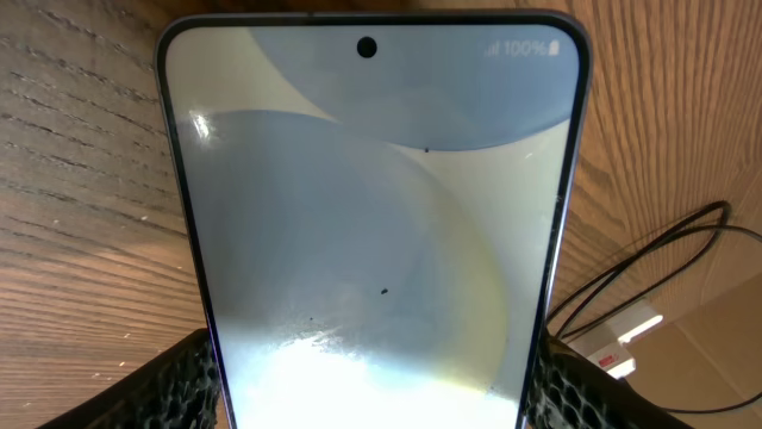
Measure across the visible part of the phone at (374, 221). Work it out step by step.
Actual span ≈ 7.6 cm
Edge pixels: (187, 223), (564, 219)
Span in pixels = sqrt((564 - 187)^2 + (223 - 219)^2) = 377 px
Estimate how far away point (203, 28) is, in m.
0.067
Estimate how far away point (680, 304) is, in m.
0.626
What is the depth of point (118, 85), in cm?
8.2
